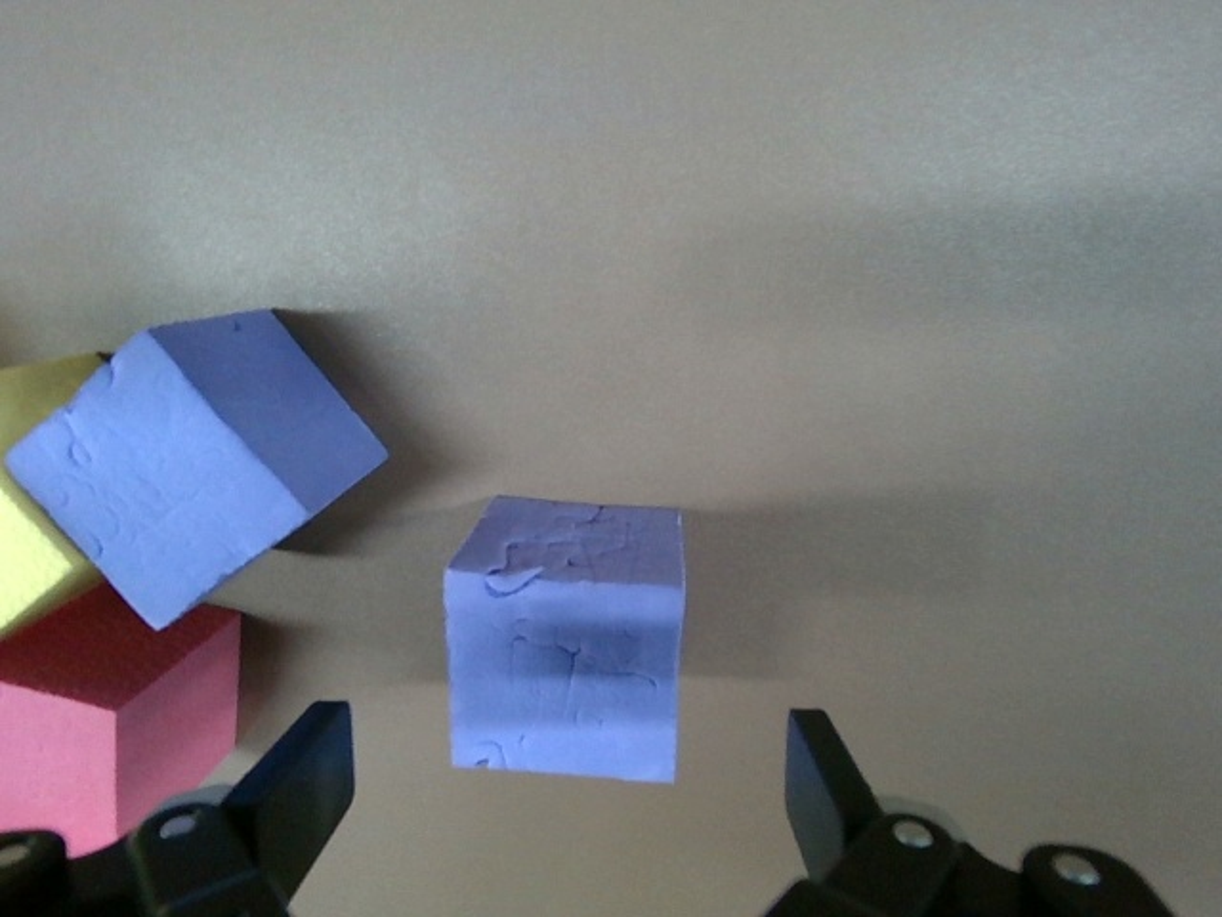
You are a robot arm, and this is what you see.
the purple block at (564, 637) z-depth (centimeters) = 19
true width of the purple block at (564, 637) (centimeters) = 6
